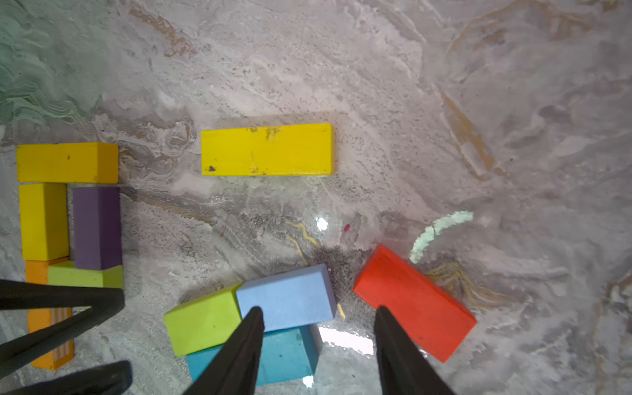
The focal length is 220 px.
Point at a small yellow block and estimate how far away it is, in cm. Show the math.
Position in the image: (275, 150)
Endpoints: (267, 127), (268, 174)
Span in the image = sqrt((268 - 267)^2 + (174 - 127)^2) = 47 px
True span ≈ 2.8 cm
Depth = focal length * true span / span in the image = 220 * 2.8 / 47 = 13.1 cm
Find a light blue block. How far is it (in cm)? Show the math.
Position in the image: (295, 299)
Endpoints: (241, 311), (332, 290)
Span in the image = sqrt((332 - 241)^2 + (311 - 290)^2) = 93 px
True span ≈ 6.2 cm
Depth = focal length * true span / span in the image = 220 * 6.2 / 93 = 14.7 cm
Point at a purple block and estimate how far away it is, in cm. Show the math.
Position in the image: (95, 200)
Endpoints: (96, 187), (98, 269)
Span in the image = sqrt((98 - 96)^2 + (269 - 187)^2) = 82 px
True span ≈ 5.9 cm
Depth = focal length * true span / span in the image = 220 * 5.9 / 82 = 15.8 cm
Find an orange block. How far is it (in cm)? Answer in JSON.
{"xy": [435, 320], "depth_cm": 12.1}
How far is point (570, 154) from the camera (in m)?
0.117
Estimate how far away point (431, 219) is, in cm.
13.3
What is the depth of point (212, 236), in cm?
16.6
